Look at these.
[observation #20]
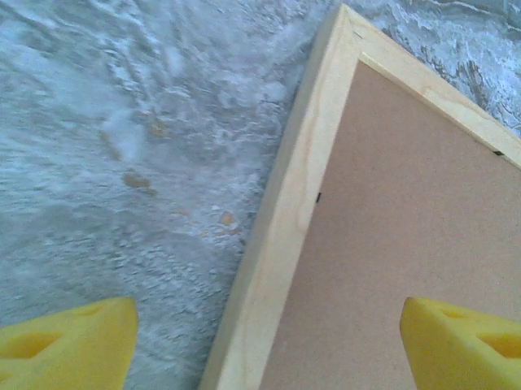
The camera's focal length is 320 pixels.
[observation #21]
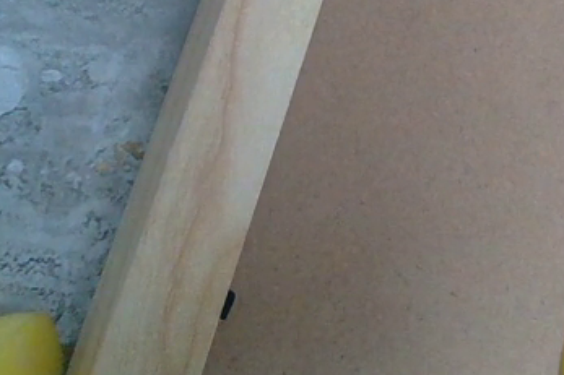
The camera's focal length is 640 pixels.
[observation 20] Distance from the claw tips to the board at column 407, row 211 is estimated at 87 millimetres.
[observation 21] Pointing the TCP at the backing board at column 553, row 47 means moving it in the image up.
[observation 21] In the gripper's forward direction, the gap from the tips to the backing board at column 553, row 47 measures 69 millimetres.
